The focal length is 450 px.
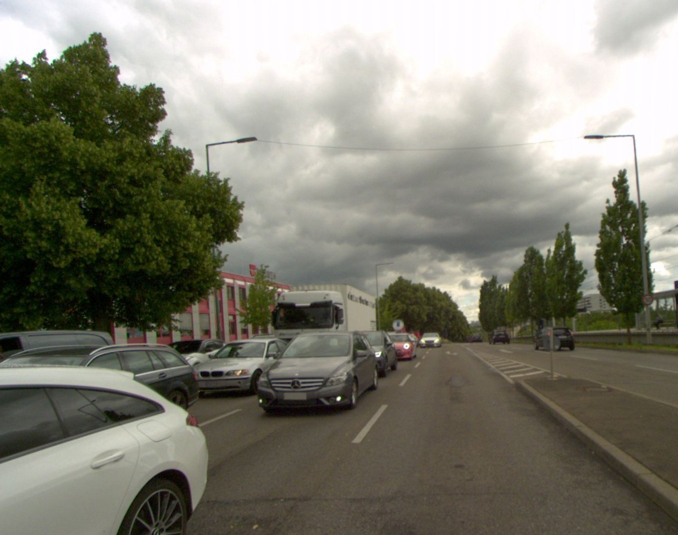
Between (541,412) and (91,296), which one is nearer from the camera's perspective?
(541,412)

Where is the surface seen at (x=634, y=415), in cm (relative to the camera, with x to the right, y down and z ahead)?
(471, 231, 618)

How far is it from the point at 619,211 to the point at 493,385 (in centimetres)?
1886

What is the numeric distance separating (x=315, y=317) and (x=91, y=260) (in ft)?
27.6

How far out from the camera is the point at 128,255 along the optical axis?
643 inches

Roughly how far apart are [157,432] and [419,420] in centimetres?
529

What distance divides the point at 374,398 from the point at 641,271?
784 inches

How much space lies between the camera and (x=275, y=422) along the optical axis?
28.2ft

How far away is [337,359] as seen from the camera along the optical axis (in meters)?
9.38

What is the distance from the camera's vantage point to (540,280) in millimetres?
40196

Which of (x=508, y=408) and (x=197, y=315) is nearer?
(x=508, y=408)

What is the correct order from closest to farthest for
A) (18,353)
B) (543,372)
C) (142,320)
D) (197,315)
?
1. (18,353)
2. (543,372)
3. (142,320)
4. (197,315)

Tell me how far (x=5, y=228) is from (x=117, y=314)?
769 centimetres

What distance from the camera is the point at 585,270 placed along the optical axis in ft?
110

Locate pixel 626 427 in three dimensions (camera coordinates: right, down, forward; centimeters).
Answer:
(404, 222, 546)

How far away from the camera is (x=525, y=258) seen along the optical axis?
45.9 meters

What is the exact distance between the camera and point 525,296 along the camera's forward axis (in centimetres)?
4384

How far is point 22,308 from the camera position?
15647mm

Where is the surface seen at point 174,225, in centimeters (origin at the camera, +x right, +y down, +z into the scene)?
(-501, -124, 1672)

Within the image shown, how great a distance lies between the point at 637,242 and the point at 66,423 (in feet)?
89.5

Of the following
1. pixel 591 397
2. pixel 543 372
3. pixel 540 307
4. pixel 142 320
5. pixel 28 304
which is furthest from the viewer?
pixel 540 307

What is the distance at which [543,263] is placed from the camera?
3939 cm

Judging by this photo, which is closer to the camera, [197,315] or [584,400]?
[584,400]
